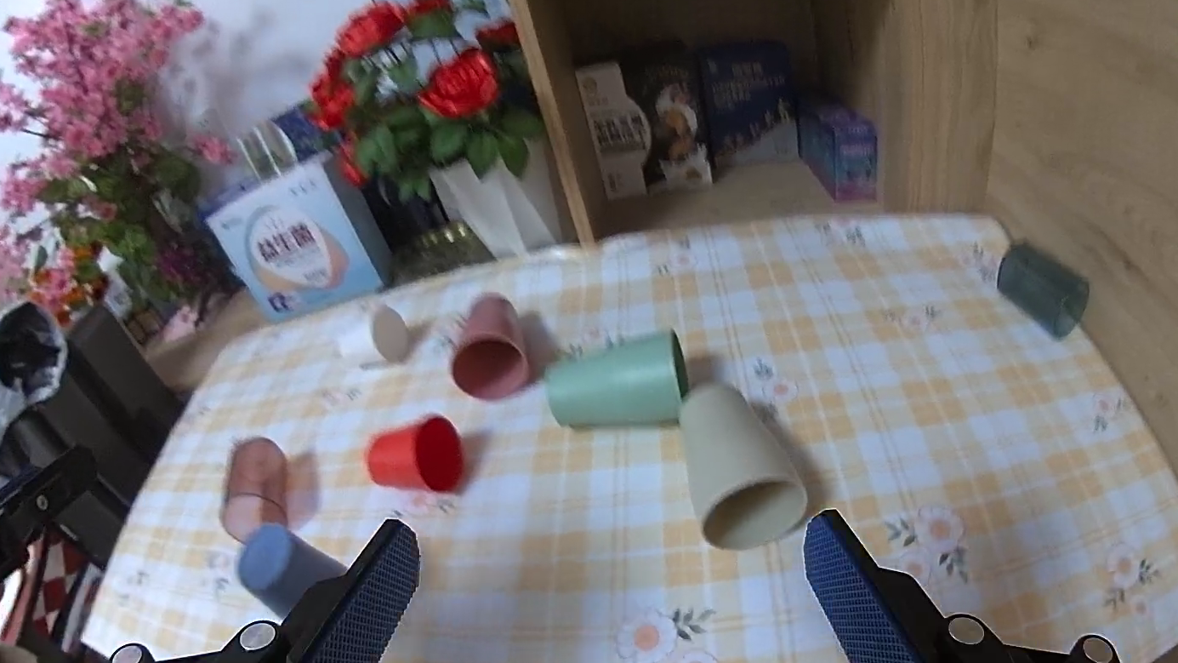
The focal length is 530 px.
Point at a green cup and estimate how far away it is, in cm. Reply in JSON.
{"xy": [636, 380], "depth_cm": 39.8}
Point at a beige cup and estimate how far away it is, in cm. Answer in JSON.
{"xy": [721, 473], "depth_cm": 31.3}
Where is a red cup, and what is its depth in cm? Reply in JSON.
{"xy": [423, 454], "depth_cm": 41.8}
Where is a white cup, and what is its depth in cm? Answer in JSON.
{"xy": [381, 339], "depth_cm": 55.9}
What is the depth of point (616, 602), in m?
0.334
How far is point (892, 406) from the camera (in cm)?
39.3
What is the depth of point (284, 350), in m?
0.694
